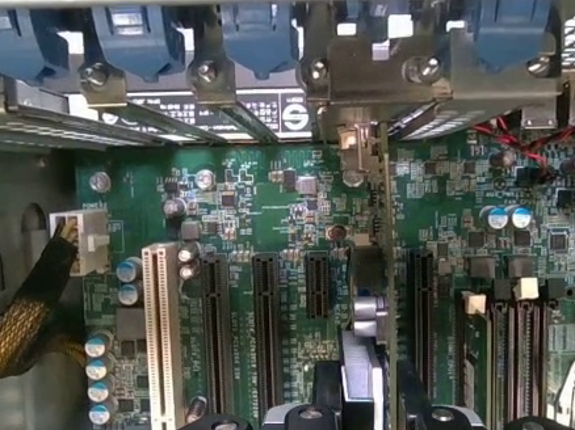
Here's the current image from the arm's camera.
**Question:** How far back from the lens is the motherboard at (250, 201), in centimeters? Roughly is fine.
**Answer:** 21

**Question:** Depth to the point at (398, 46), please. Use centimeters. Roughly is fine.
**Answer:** 9

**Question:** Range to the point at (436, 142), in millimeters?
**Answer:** 202

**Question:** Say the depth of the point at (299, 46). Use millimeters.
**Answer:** 91

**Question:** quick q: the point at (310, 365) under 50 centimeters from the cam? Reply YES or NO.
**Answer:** YES.

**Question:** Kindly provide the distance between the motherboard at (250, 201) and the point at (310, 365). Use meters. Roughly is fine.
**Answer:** 0.07

